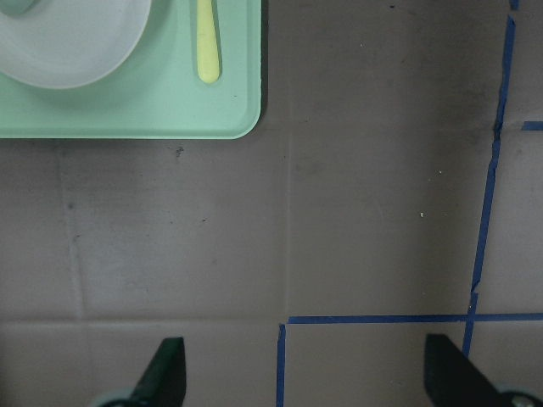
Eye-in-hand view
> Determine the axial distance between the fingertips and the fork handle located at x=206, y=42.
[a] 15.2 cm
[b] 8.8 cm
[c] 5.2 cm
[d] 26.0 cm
d
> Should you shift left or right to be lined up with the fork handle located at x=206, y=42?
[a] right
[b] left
b
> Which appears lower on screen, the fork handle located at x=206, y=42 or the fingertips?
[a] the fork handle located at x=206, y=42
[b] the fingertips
b
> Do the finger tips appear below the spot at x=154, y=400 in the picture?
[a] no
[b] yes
a
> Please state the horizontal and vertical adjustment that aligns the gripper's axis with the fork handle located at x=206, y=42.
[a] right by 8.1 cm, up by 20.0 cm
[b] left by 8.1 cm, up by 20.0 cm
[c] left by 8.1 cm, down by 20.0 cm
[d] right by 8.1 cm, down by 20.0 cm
b
